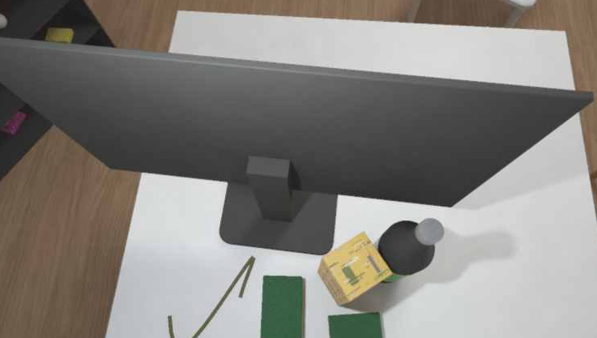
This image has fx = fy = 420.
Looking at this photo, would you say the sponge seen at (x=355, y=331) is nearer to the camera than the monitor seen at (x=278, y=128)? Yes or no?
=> No
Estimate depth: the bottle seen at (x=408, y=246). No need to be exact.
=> 0.56 meters
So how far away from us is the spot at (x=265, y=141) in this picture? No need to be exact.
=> 0.51 meters
